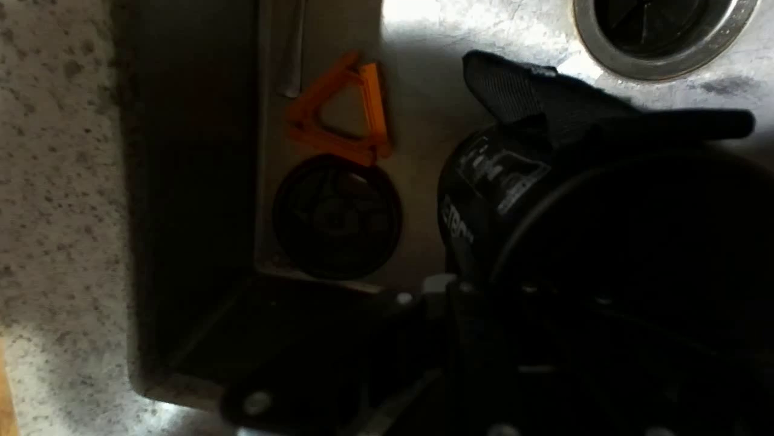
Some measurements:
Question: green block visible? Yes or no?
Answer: no

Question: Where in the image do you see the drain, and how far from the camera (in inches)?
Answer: [649, 60], 12.1 inches

